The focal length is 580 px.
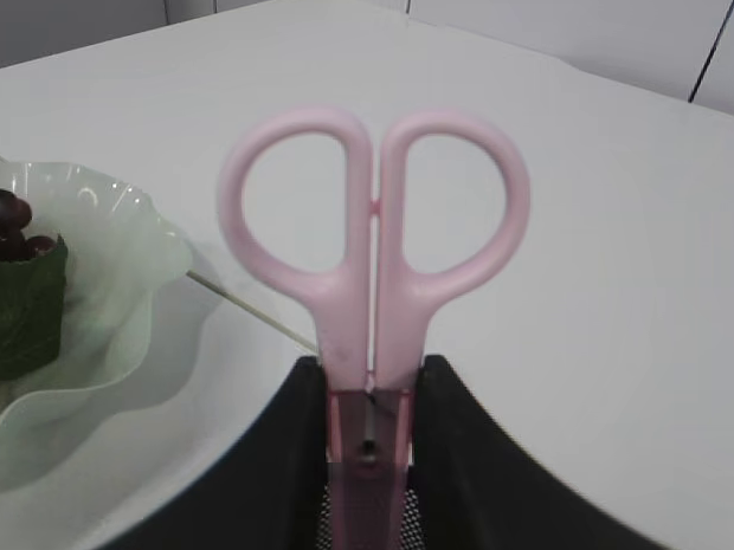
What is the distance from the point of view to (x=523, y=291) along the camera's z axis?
0.38 metres

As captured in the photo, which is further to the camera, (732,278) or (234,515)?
(732,278)

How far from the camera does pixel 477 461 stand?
0.08 metres

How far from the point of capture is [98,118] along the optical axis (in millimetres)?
535

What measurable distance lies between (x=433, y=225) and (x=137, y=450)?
253 mm

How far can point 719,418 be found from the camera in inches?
12.32

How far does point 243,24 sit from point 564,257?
57.5 cm

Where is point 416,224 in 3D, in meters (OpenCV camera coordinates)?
(0.037, -0.038, 0.435)

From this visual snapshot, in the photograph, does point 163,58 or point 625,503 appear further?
point 163,58

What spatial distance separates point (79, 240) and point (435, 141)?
1.050 feet

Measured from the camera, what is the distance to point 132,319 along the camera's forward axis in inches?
11.53

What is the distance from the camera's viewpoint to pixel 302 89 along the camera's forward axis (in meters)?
0.62

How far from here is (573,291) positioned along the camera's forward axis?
1.268ft

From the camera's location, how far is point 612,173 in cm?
51.8

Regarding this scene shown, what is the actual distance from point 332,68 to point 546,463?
52.7 centimetres

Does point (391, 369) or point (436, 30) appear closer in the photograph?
point (391, 369)

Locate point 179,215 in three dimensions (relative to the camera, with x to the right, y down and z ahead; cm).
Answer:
(-13.6, -4.3, 42.4)
